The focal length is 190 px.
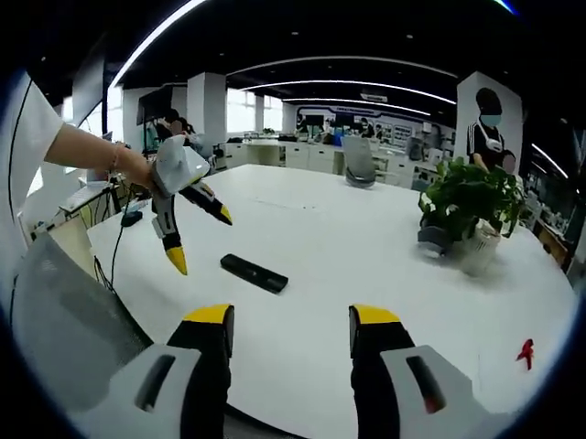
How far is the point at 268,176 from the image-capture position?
1.078 meters

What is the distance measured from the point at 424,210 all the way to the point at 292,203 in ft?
1.545

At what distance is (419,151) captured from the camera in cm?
248.5

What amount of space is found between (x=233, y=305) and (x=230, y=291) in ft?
0.112

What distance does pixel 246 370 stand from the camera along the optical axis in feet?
0.631

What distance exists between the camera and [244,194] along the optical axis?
0.800 metres

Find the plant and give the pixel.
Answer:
(472, 206)

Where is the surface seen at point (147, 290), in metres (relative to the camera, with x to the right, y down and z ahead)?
(-0.294, 0.147, 0.291)

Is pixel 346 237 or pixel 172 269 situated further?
pixel 346 237

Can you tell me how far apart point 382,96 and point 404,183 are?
368.1 cm

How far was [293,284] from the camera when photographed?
0.352m

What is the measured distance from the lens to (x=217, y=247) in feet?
1.477

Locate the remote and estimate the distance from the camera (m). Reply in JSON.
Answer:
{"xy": [254, 273], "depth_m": 0.358}

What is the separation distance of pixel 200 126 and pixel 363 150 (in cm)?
343.1

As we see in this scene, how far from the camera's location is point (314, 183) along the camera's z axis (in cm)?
96.8

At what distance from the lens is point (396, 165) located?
2250 mm

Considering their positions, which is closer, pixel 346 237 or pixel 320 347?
pixel 320 347

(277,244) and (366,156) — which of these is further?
(366,156)

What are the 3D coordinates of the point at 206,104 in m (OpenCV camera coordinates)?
(-1.800, -2.402, 3.249)
